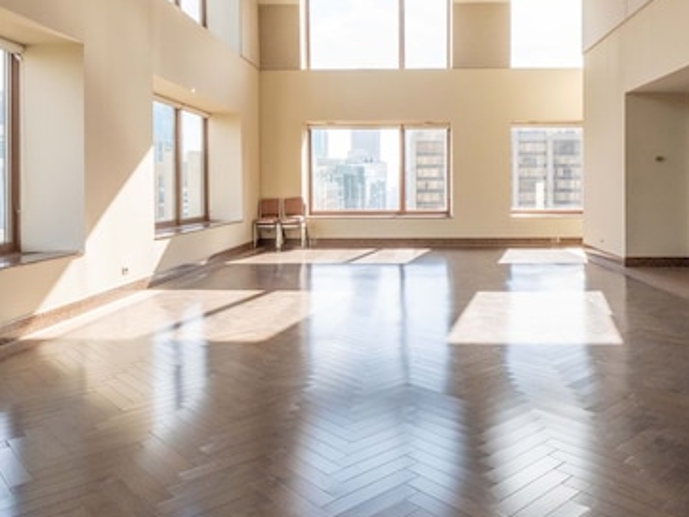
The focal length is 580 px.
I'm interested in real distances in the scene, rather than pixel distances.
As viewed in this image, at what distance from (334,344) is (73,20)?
352 centimetres

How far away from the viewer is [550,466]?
2291 millimetres

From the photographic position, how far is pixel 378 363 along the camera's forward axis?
373cm

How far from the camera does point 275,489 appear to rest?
2.26m

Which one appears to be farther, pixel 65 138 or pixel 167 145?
pixel 167 145

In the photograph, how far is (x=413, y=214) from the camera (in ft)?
36.1

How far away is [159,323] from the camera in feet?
16.6

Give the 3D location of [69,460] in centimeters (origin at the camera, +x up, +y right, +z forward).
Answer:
(-80, -109, 261)

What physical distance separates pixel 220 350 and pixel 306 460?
1859 mm

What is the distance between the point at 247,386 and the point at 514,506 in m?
1.77

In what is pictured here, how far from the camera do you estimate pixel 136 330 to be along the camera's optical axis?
483 centimetres

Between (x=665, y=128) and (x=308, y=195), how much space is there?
251 inches

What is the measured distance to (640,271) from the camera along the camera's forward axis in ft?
23.5

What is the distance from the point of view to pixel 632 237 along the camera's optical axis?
7.47 metres

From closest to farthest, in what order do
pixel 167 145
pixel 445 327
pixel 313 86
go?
pixel 445 327 < pixel 167 145 < pixel 313 86

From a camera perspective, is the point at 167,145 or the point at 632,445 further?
the point at 167,145

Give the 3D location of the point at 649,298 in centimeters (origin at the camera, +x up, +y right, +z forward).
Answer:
(-40, 303, 553)

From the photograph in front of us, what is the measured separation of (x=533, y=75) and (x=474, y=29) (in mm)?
1406

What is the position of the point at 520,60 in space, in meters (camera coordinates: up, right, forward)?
(3.75, 3.33, 10.38)

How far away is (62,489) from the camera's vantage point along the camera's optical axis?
7.77ft

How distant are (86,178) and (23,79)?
3.27 ft

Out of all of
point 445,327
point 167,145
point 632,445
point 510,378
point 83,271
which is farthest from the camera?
point 167,145

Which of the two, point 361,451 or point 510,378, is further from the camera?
point 510,378
